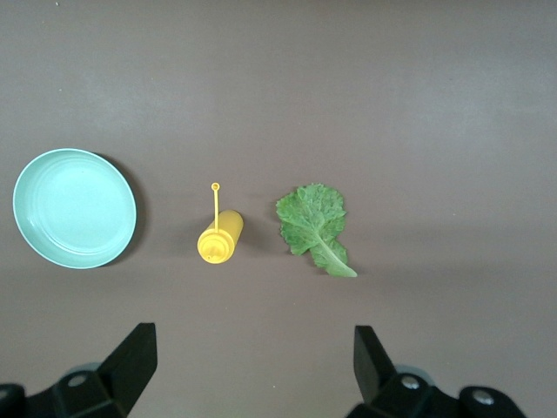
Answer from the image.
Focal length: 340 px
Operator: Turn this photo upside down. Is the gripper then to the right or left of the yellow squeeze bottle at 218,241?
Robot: left
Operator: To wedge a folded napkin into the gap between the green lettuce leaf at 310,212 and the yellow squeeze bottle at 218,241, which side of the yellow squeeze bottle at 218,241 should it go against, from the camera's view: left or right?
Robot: right
